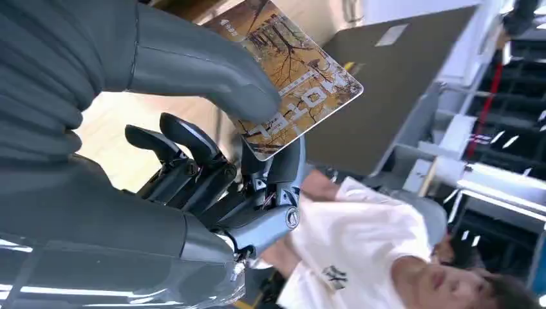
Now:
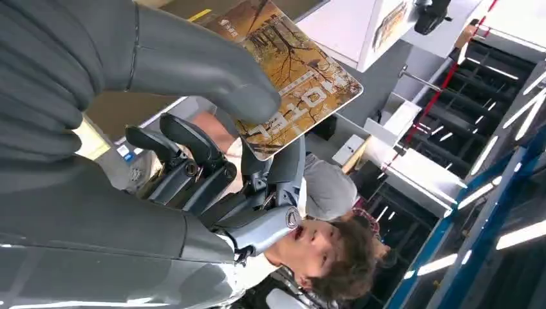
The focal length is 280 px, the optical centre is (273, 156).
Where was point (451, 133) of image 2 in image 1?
[517, 136]
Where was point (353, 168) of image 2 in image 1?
[427, 194]
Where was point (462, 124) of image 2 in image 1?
[525, 124]
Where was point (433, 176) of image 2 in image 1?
[513, 186]
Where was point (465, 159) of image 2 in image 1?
[544, 160]
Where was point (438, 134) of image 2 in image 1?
[501, 141]
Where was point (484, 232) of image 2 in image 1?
out of view
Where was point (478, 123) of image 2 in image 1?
[543, 119]
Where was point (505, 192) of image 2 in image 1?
out of view
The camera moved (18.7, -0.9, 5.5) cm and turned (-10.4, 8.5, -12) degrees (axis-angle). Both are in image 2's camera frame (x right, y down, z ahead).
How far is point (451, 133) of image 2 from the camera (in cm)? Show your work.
Match in image 1: (517, 136)
Lens distortion: small
Corrected for the turn = (517, 136) rotated by (10.4, -8.5, 12) degrees = (458, 132)
Parallax in x = 458 - 451 = 7 px, too small to triangulate
Depth by eye ≈ 523.6 cm
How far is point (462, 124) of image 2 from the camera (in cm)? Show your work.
Match in image 1: (525, 124)
Lens distortion: small
Corrected for the turn = (525, 124) rotated by (10.4, -8.5, 12) degrees = (468, 123)
Parallax in x = 468 - 462 = 6 px, too small to triangulate
Depth by eye ≈ 513.0 cm
